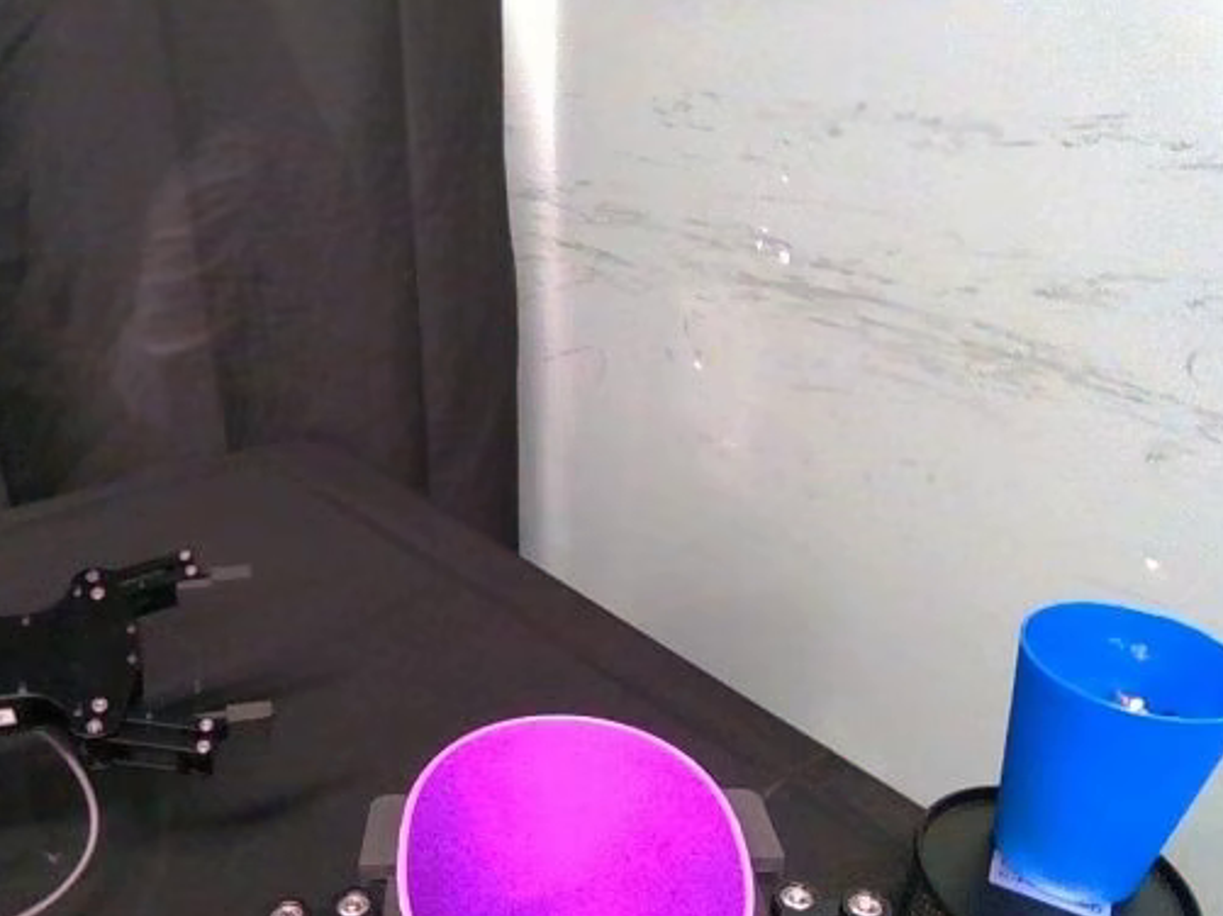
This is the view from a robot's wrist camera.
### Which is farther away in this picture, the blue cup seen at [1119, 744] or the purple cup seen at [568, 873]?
the blue cup

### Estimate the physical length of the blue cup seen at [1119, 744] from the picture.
103 millimetres

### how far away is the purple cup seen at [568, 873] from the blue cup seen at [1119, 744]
193 millimetres

